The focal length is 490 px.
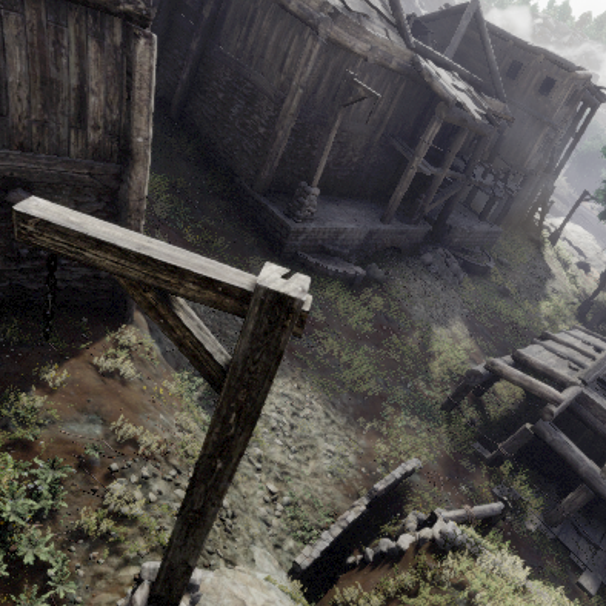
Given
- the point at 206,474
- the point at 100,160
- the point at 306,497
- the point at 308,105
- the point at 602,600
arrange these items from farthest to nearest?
the point at 308,105 > the point at 602,600 > the point at 306,497 > the point at 100,160 > the point at 206,474

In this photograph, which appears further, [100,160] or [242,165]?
[242,165]

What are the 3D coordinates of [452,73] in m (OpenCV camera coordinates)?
(6.38, -9.46, 20.92)

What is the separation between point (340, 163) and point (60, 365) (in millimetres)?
14601

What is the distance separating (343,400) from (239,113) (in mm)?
10872

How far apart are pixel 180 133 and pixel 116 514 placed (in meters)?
15.7

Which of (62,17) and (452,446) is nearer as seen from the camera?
(62,17)

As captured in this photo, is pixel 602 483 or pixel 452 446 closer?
pixel 602 483

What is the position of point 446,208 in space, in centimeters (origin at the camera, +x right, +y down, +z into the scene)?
(704, -447, 2355)

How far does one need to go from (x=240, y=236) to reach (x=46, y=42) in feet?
32.7

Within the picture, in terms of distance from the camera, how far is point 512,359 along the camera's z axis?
16.2 metres

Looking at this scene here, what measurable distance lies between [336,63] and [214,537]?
15.2 metres

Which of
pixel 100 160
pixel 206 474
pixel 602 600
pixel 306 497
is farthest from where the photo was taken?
pixel 602 600

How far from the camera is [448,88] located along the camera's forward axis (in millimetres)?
18554

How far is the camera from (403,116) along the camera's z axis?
20.9 m

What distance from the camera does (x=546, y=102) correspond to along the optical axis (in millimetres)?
28333

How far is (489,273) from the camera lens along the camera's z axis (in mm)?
26217

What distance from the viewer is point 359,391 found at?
555 inches

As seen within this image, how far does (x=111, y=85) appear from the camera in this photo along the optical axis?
312 inches

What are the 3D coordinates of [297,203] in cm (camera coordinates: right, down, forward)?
(-5, -324, 1719)

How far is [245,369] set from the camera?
307 centimetres

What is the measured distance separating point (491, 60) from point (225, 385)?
91.6 feet

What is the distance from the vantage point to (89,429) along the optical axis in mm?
7489
